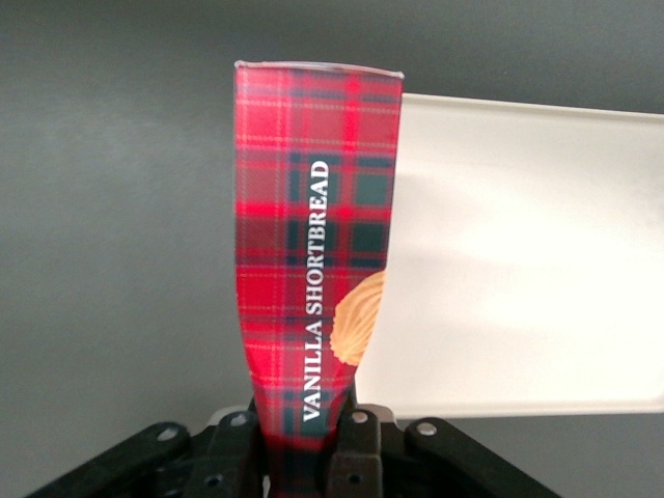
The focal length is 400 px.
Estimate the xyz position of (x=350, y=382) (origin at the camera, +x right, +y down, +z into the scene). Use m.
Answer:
(0.004, 0.035, 0.110)

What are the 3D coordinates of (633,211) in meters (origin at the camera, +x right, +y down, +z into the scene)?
(0.261, -0.038, 0.350)

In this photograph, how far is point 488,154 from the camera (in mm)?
329

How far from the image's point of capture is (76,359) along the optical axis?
0.314 m

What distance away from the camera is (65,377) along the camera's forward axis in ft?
1.034

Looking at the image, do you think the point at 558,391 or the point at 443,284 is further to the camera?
the point at 558,391

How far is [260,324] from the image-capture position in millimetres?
104

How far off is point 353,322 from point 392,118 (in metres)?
0.051

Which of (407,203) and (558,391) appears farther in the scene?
(558,391)

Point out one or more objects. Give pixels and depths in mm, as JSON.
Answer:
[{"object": "red cookie box", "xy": [311, 250], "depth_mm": 101}]

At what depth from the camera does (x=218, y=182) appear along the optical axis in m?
0.309

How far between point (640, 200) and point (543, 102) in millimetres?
125

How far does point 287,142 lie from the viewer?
9.4 centimetres

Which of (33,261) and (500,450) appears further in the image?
(500,450)

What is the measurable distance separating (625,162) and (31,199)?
18.73 inches

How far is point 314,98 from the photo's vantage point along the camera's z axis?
0.092 m

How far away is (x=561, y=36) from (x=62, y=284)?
0.439 meters

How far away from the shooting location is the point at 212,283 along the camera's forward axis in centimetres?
32.0
